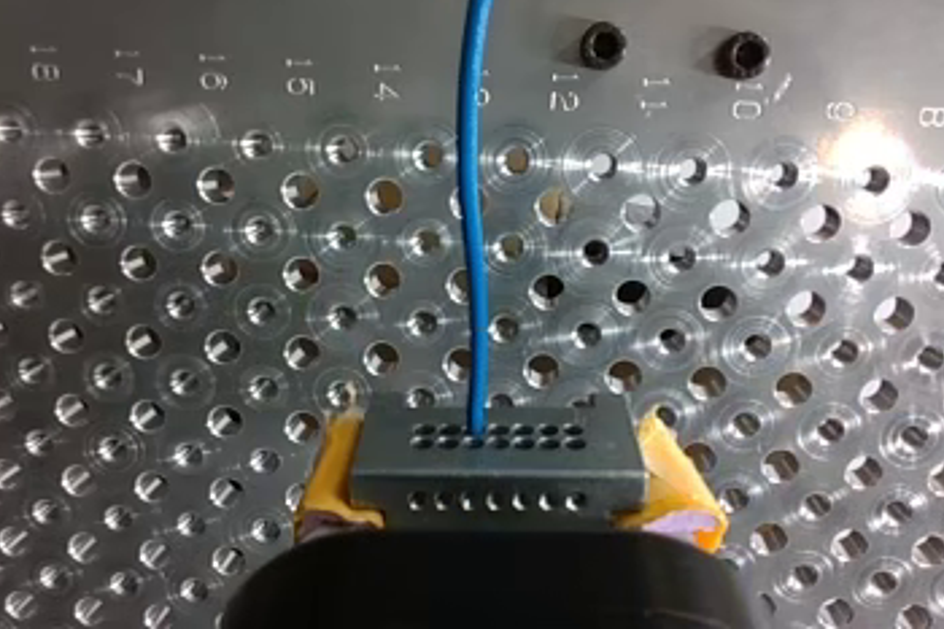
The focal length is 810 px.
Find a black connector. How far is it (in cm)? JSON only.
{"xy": [743, 55], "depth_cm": 17.6}
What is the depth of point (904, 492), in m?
0.202
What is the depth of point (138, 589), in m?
0.224
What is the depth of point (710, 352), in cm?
19.5
